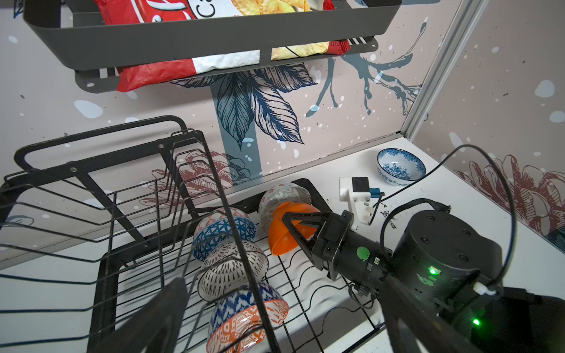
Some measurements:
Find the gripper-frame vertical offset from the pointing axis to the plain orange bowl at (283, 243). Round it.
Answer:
It's 18 cm down.
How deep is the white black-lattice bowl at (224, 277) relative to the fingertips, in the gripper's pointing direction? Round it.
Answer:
Around 15 cm forward.
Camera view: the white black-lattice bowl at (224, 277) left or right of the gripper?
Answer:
That's left.
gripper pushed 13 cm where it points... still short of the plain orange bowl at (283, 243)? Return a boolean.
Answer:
True
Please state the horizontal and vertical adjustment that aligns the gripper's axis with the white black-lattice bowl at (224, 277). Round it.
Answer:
You'd move 9 cm left and 20 cm down.
